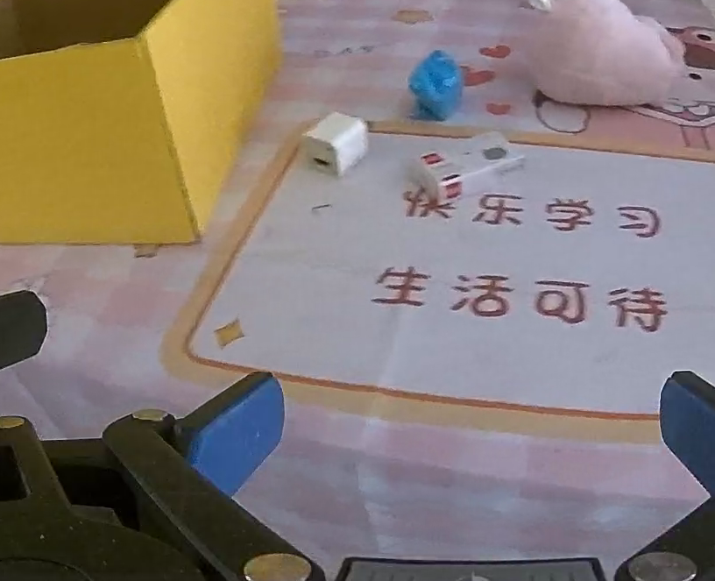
Is a yellow box in the frame? (Y/N) Answer: Y
